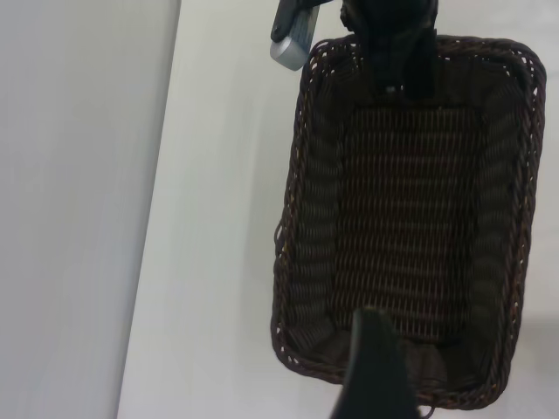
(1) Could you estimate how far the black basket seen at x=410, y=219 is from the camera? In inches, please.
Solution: 22.0 in.
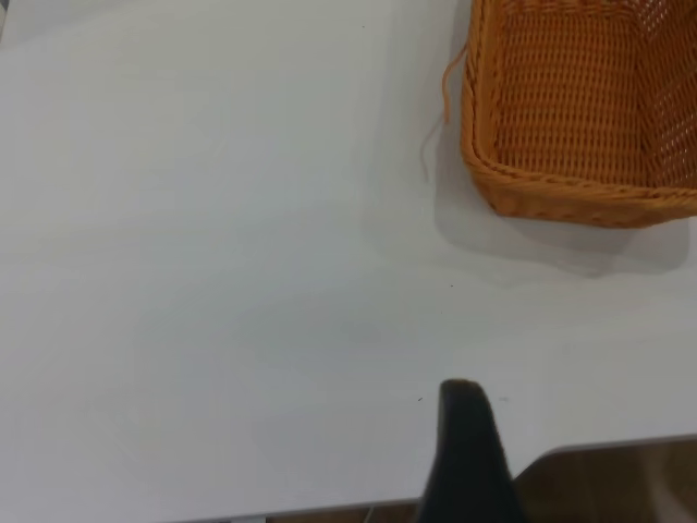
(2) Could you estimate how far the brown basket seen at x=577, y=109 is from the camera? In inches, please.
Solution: 23.4 in.
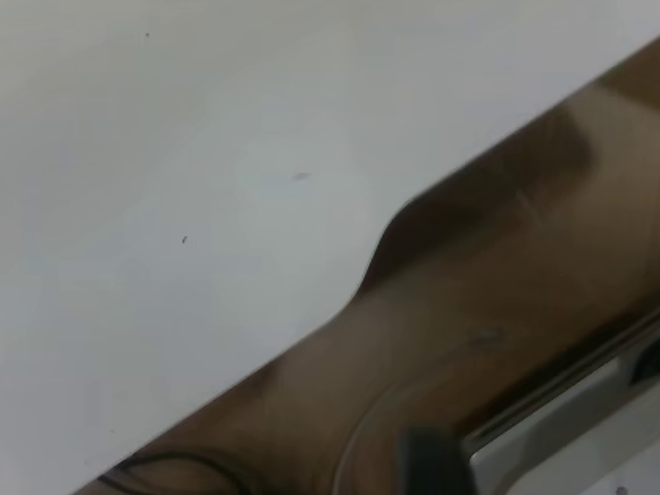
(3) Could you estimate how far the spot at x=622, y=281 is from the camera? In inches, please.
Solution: 47.3 in.
